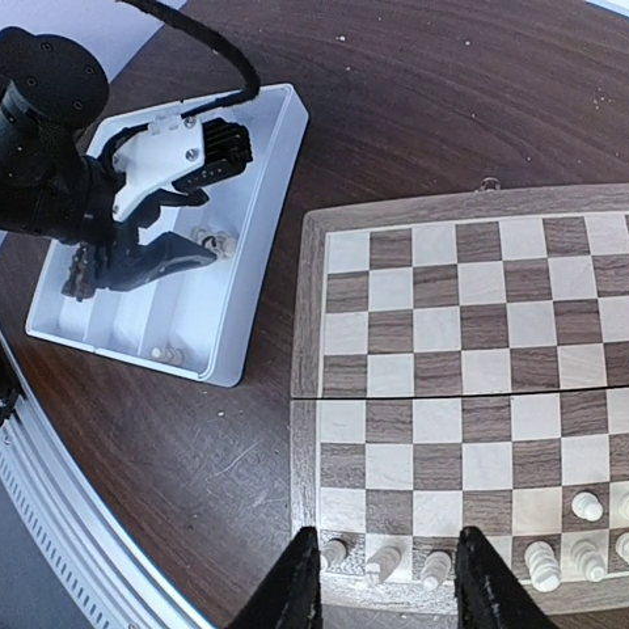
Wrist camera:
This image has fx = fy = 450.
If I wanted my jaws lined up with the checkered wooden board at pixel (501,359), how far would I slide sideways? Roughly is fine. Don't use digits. Seven centimetres right.
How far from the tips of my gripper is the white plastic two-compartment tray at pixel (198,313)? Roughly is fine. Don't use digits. Thirty-two centimetres.
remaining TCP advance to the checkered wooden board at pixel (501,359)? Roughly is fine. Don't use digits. Seventeen centimetres.
